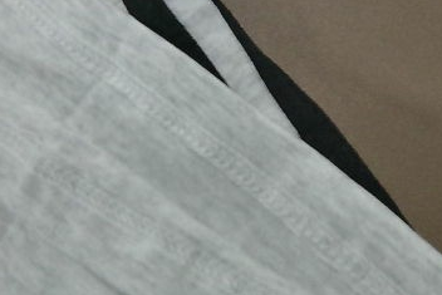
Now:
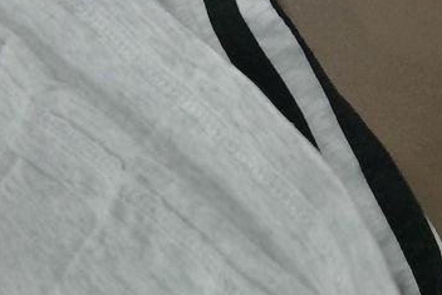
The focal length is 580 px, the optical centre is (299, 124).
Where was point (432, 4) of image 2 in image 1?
out of view
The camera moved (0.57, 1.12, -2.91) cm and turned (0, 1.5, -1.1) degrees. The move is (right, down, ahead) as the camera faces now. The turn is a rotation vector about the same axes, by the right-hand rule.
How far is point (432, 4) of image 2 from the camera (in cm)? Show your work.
In image 1: out of view, so can't triangulate
Depth ≈ 19.9 cm
